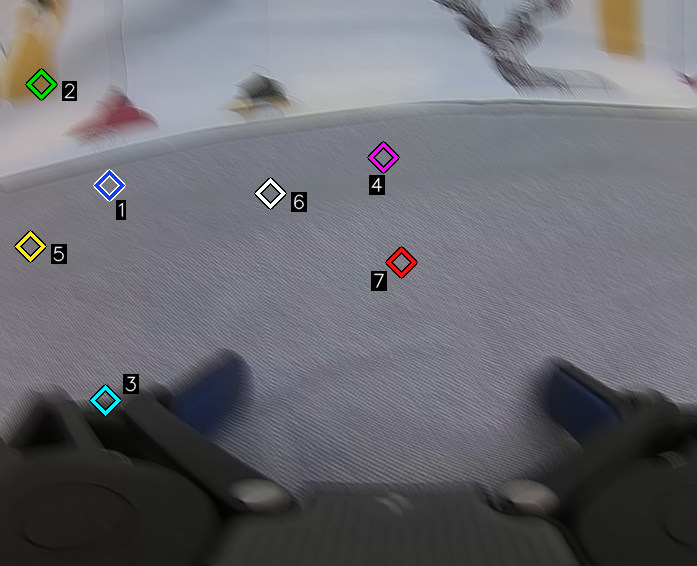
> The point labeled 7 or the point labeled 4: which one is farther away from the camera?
the point labeled 4
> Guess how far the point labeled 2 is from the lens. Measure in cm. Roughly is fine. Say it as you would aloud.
thirty-four centimetres
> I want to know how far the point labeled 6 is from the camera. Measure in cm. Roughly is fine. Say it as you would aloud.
twenty-five centimetres
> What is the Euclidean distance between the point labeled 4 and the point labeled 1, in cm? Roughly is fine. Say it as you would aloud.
eighteen centimetres
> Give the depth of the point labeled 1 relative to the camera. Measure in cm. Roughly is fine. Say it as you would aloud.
twenty-seven centimetres
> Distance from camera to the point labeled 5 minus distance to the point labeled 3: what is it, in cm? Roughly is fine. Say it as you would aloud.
eight centimetres
